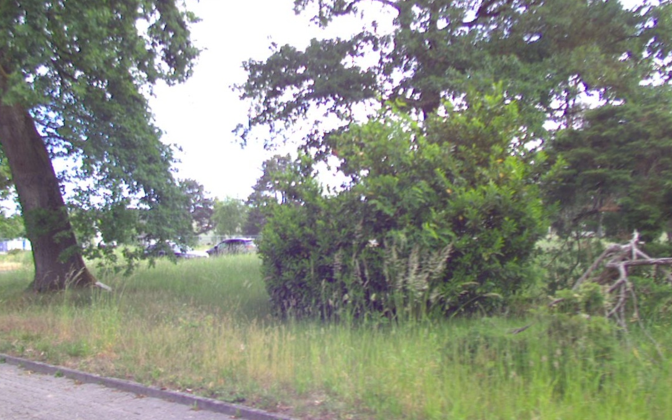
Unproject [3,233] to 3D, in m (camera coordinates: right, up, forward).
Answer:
(-29.76, -2.04, 52.37)

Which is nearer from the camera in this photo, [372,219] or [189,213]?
[372,219]

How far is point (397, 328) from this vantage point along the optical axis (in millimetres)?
9252

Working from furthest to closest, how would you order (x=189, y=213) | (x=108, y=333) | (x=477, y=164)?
(x=189, y=213)
(x=477, y=164)
(x=108, y=333)

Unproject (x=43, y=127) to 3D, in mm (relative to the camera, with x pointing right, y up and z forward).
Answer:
(-6301, 1758, 12804)

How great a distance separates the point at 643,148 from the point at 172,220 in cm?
875

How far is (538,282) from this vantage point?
9236mm

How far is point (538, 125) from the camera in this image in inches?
513

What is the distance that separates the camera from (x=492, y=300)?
9.66 m

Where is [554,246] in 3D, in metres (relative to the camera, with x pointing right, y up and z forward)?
(3.49, -0.60, 10.52)

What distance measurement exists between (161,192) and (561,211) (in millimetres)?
7822

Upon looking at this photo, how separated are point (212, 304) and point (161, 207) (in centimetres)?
228

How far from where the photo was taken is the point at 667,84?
14012 millimetres

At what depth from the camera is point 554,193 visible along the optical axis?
10598 millimetres

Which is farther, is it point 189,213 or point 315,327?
point 189,213

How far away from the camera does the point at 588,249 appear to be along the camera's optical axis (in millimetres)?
11820

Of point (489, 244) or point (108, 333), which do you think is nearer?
point (108, 333)

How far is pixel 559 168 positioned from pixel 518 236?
4.33ft

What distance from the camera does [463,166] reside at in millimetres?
10556

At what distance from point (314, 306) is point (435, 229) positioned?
2.30m

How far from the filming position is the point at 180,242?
13.0 meters

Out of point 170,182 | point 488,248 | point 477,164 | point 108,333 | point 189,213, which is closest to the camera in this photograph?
point 108,333

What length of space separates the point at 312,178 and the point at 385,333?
105 inches
